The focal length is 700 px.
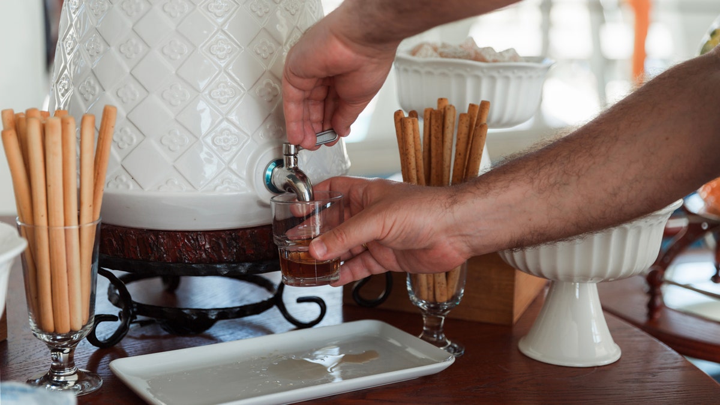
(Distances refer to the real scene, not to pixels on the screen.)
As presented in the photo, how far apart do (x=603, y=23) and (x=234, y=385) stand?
490 cm

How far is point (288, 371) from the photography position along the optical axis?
2.82ft

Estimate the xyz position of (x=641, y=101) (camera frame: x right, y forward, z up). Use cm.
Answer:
(37, 92, 13)

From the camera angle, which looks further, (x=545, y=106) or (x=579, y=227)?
(x=545, y=106)

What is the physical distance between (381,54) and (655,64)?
15.5 feet

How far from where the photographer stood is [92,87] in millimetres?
912

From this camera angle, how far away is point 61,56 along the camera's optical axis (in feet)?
3.22

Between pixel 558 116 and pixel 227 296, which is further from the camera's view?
pixel 558 116

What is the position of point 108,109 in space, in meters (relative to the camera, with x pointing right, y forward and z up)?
(-0.26, 0.73, 0.10)

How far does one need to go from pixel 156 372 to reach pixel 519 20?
4.50 meters

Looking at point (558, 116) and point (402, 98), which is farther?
point (558, 116)

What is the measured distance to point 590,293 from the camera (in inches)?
38.2

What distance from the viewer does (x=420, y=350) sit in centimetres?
92

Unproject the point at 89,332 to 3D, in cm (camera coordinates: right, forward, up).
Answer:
(-33, 85, -16)

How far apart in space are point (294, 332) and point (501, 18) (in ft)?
14.0

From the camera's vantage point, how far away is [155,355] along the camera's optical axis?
85 centimetres

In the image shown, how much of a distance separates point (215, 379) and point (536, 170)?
49 cm

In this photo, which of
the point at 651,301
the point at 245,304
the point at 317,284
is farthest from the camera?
the point at 651,301

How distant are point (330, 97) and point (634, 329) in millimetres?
593

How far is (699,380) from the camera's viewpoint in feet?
2.94

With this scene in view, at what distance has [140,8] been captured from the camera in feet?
2.93

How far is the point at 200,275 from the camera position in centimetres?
91

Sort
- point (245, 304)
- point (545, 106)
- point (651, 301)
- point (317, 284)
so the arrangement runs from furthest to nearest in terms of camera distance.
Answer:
point (545, 106) → point (651, 301) → point (245, 304) → point (317, 284)
